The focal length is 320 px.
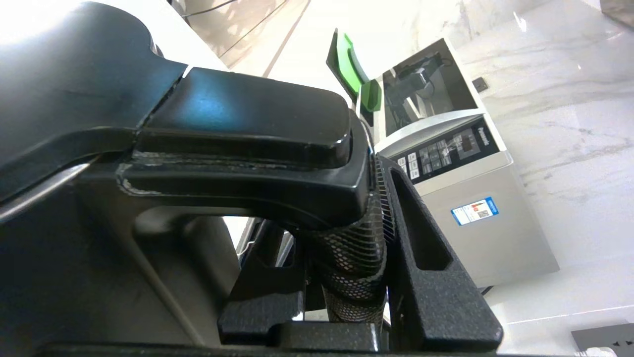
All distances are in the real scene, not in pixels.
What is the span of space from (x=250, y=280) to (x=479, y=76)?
1.39 meters

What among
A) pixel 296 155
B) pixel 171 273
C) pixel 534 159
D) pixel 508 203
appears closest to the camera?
pixel 296 155

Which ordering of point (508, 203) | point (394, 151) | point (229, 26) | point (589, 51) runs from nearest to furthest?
point (508, 203) < point (394, 151) < point (589, 51) < point (229, 26)

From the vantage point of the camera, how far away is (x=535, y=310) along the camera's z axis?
62.4cm

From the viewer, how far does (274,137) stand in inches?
2.51

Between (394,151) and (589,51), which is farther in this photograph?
(589,51)

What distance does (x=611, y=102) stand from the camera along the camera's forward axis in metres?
0.82

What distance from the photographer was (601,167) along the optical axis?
2.381 ft

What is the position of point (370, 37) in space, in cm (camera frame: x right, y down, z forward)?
(24.4, -67.4, 150.6)

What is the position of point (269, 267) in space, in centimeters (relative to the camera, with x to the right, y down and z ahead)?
(-1.3, 2.3, 8.4)

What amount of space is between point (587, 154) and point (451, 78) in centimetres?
42.3

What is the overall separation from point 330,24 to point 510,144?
0.67 metres

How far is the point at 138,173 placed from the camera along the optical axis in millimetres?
61

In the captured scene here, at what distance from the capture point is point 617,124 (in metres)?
0.77

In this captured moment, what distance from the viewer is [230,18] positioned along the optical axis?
1.49 m

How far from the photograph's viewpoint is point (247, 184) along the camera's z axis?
0.06m

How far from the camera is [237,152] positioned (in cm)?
6.5

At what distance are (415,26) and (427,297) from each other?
1.64m

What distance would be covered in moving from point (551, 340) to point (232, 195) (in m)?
0.74

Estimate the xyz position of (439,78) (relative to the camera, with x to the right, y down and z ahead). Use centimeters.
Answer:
(25.7, -21.8, 68.2)

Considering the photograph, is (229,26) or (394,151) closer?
(394,151)

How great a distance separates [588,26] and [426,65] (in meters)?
0.73

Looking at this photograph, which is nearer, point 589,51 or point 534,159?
point 534,159
